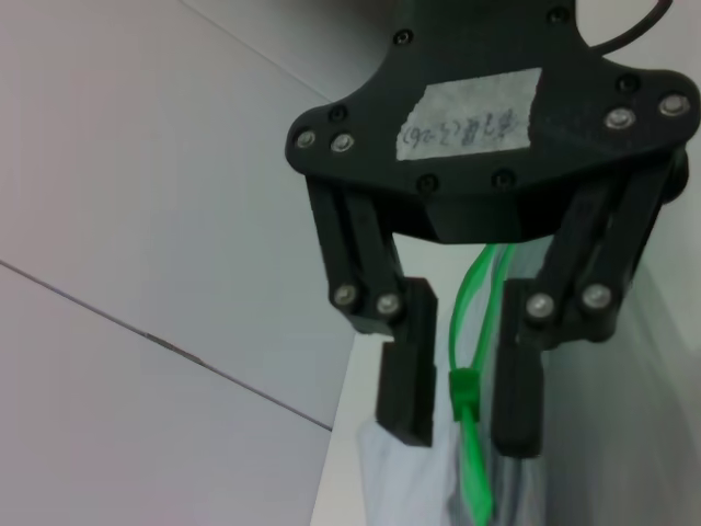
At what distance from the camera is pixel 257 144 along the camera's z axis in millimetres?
662

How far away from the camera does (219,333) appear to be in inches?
20.72

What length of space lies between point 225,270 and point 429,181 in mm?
441

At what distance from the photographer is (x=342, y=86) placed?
0.801m

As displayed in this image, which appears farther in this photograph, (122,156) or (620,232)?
(122,156)

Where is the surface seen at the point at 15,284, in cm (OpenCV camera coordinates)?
(-22.0, 1.2, 45.2)

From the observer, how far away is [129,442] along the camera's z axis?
44.6 cm

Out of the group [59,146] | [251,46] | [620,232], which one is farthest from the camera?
[251,46]

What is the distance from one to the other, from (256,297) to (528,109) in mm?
451

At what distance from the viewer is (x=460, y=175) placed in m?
0.131

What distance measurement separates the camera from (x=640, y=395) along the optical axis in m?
0.250

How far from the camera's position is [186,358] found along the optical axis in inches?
19.64

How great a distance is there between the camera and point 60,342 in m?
0.452

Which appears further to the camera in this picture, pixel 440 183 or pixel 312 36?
pixel 312 36

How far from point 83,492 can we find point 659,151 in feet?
1.311

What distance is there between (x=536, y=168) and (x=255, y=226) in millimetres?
495

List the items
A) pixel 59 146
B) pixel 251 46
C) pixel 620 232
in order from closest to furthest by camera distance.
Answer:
pixel 620 232 → pixel 59 146 → pixel 251 46

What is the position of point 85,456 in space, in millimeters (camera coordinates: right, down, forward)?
(-163, 120, 426)

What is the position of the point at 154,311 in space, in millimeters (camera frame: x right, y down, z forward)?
(-141, 34, 503)

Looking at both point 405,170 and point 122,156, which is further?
point 122,156

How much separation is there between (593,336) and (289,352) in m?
0.448

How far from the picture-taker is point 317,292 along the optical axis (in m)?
0.608

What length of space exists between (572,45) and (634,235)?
0.043 meters
